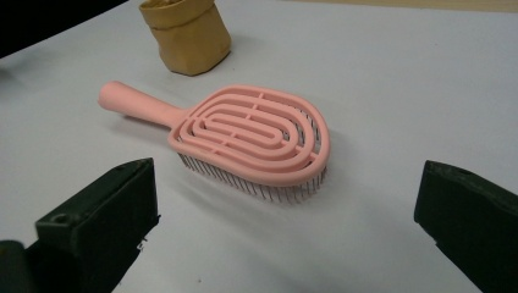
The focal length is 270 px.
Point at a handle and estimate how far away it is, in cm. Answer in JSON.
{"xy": [122, 100], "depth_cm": 23.8}
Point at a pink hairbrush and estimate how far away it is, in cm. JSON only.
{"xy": [248, 138], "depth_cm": 16.9}
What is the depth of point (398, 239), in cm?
14.3
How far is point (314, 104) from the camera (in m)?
0.233
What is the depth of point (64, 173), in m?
0.233
